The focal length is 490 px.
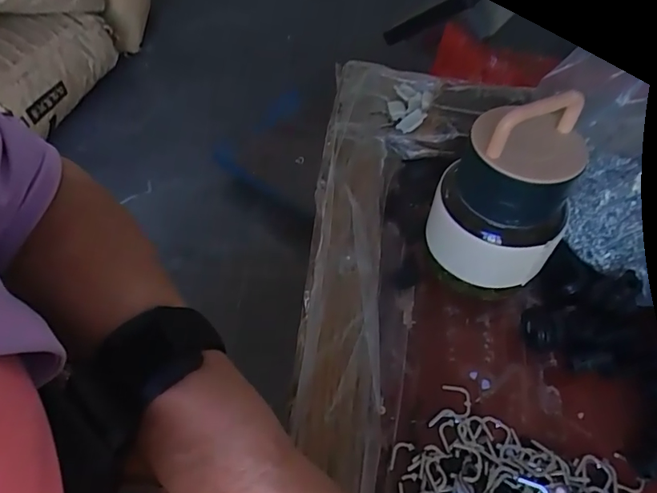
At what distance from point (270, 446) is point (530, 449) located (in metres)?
0.160

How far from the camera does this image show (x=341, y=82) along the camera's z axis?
444 millimetres

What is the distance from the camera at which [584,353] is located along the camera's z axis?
30.0cm

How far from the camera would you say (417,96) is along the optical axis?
412mm

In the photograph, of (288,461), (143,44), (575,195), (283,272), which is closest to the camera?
(288,461)

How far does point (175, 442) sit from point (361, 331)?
0.130 m

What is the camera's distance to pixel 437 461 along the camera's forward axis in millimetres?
270

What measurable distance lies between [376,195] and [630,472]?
8.93 inches

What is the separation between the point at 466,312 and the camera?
32.2 cm

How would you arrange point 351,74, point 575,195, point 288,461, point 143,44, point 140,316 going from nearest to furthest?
point 288,461 → point 140,316 → point 575,195 → point 351,74 → point 143,44

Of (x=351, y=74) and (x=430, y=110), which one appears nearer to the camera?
(x=430, y=110)

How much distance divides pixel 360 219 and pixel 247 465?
0.633 ft

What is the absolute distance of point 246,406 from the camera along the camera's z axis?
20.3 cm

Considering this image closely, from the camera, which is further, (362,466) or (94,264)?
(362,466)

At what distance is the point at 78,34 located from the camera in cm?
156.2

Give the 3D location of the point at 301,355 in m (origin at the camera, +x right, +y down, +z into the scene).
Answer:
(-0.016, 0.066, 0.294)

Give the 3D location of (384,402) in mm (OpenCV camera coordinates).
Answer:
(33, 92, 288)

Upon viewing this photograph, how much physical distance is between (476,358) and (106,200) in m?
0.233

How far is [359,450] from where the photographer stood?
26.3 cm

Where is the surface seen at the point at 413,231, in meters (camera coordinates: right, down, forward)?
(0.063, -0.011, 0.363)

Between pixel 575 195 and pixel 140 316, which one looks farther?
pixel 575 195

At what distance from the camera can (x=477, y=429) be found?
282mm

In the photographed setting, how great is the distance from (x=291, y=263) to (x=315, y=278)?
2.754ft
